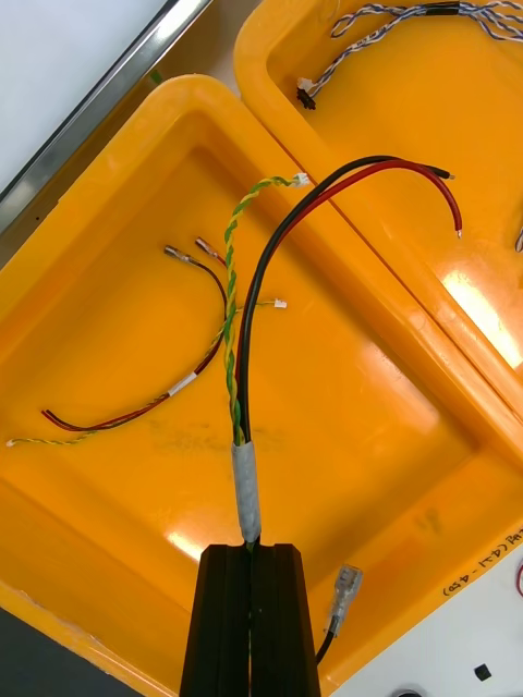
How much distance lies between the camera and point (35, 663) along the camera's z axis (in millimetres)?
350

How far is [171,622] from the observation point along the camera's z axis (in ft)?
1.094

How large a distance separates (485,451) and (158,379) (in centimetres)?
24.5

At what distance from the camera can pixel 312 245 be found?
0.815ft

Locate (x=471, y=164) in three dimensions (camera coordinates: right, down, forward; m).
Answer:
(0.140, -0.118, 0.273)

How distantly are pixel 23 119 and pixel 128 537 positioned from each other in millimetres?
294

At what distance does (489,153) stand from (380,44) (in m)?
0.096

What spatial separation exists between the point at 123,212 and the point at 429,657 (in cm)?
45.6

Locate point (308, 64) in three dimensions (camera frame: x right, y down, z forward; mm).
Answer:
(33, -166, 249)

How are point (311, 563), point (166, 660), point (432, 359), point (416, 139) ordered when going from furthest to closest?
point (311, 563) > point (166, 660) > point (416, 139) > point (432, 359)

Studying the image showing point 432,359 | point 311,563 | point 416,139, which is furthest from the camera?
point 311,563

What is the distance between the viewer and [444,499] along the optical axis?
0.324m

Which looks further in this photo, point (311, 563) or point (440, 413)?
point (311, 563)

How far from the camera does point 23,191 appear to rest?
0.805ft

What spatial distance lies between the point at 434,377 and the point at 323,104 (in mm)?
184

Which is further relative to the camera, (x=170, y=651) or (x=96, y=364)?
(x=170, y=651)

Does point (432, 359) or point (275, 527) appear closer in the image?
point (432, 359)

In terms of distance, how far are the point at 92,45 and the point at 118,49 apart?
0.014 metres

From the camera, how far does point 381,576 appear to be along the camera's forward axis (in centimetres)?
32.0

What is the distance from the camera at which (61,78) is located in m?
0.243

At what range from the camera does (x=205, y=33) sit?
244 mm

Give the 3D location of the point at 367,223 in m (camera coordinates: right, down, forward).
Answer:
(0.058, -0.063, 0.217)

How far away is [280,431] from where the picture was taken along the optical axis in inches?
12.40
